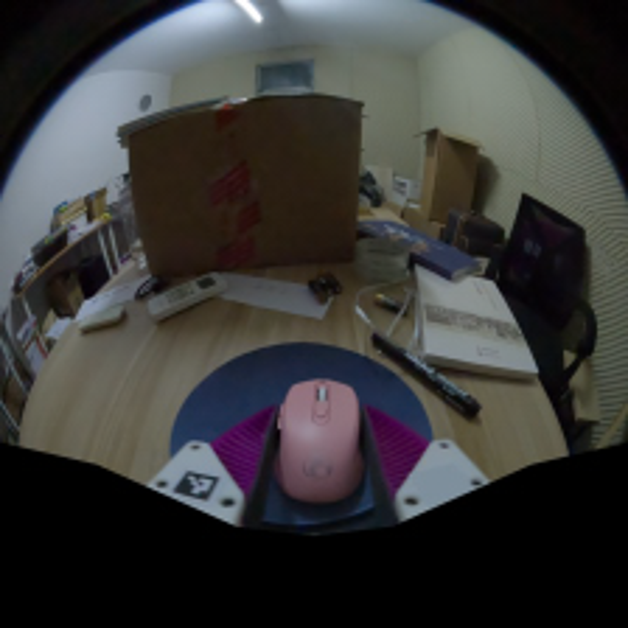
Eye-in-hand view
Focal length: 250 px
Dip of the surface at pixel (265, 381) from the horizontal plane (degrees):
1°
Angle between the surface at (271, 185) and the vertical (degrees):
1°
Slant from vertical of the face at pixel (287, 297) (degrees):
89°
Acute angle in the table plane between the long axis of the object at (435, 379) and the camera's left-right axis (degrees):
53°
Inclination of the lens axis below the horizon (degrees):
36°
